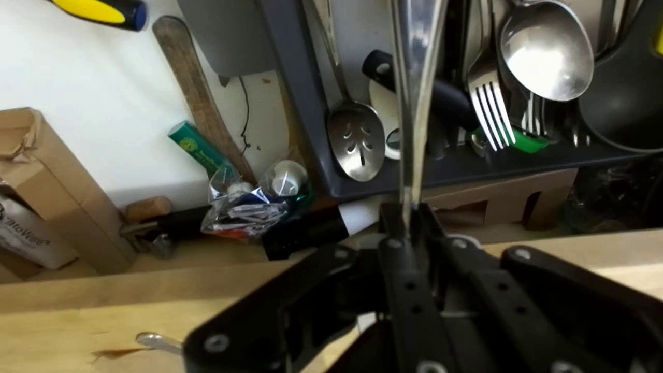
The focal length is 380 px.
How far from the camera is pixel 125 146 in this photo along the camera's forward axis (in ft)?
1.27

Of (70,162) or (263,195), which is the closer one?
(263,195)

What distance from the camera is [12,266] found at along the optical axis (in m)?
0.46

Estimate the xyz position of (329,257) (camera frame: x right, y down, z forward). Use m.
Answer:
(-0.002, 0.021, 0.117)

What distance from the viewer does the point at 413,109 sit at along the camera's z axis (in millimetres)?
138

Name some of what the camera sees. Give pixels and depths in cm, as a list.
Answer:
- dark tray (289,73): 27.9 cm

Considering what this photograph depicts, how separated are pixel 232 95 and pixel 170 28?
72 millimetres

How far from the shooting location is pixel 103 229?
0.42m

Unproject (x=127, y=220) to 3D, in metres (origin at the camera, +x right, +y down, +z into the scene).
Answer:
(-0.247, 0.038, 0.453)

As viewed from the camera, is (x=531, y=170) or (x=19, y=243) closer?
(x=531, y=170)

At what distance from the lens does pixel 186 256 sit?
1.502 ft

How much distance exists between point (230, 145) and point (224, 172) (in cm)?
2.8

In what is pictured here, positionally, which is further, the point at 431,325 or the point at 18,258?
the point at 18,258

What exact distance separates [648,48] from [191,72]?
358mm

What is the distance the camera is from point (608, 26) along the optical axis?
281 millimetres

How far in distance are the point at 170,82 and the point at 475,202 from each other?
305 mm

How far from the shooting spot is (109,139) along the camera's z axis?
1.249 feet

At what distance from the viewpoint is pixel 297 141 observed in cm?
36.8
